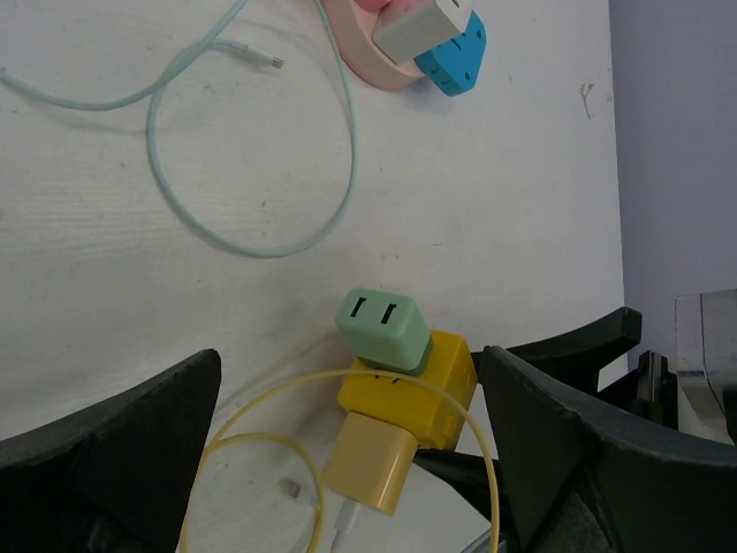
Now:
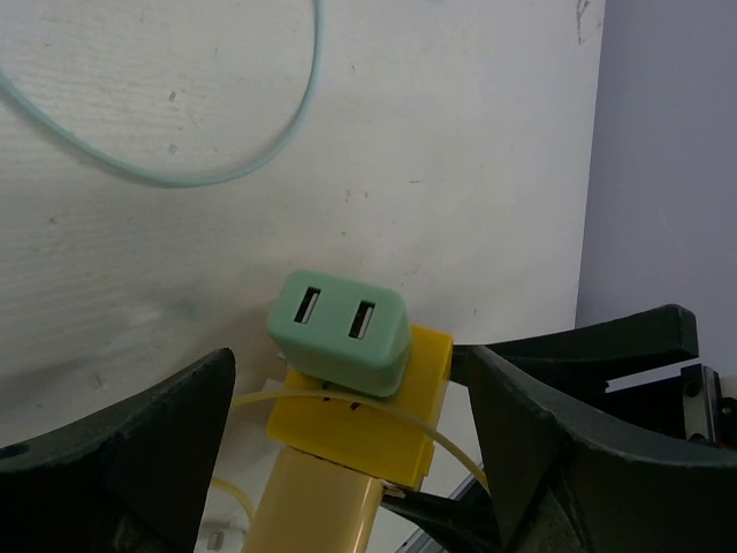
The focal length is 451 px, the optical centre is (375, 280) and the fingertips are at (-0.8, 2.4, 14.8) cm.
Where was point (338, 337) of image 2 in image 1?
[374, 324]
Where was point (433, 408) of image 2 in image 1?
[446, 380]
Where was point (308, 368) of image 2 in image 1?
[361, 350]
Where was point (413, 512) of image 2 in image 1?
[443, 469]
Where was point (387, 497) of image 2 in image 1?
[420, 451]
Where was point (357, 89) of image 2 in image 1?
[385, 183]
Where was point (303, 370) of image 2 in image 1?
[359, 354]
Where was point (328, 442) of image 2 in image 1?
[377, 406]
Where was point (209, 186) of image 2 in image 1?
[286, 256]
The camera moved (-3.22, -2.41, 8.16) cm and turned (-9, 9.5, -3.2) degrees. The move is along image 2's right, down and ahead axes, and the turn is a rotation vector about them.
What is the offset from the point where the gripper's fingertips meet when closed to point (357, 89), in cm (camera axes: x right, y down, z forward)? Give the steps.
In image 1: (385, 183)
Lens distortion: small
Corrected for the turn = (385, 183) rotated by (9, -9.5, 3.2) degrees = (316, 103)
Shift in x = 316 - 357 = -41 px
Pixels from centre = 316 - 375 = -59 px
Depth = (focal length * move right - pixels from centre * move ahead) / shift = (451 * (-3.22) - (-59) * 8.16) / (-41) = (-1452.22 - (-481.44)) / (-41) = -970.78 / (-41) = 23.7 cm
Right of the camera = (x - centre x) * depth / focal length = (357 - 375) * 23.7 / 451 = -0.9 cm
Down from the camera = (y - centre y) * depth / focal length = (89 - 280) * 23.7 / 451 = -10.0 cm
Offset = (right, down, depth) - fingertips = (-0.9, -10.0, 23.7) - (-0.8, 2.4, 14.8) = (-0.1, -12.4, 8.9) cm
Would the fingertips close on that exact spot? no
